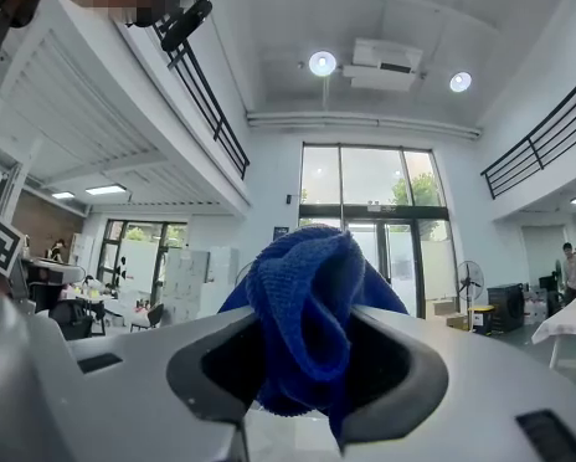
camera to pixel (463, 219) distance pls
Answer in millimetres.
3104
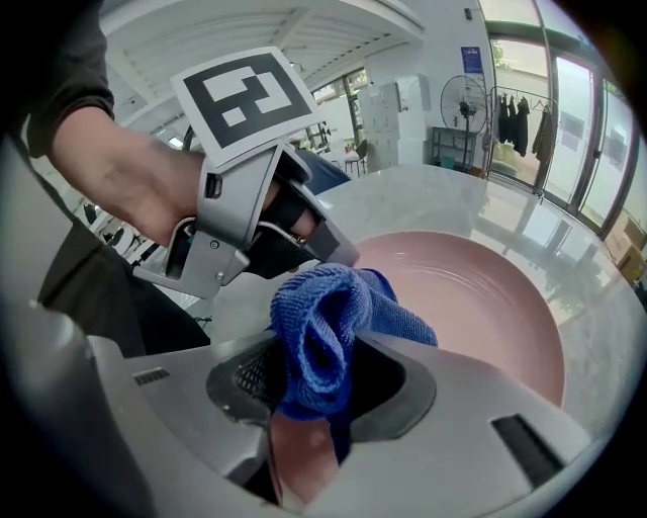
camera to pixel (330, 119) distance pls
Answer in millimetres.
3690
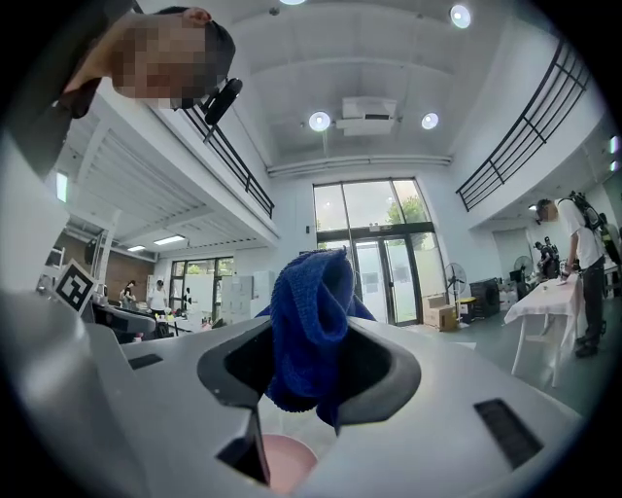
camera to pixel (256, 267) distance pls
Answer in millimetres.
3718
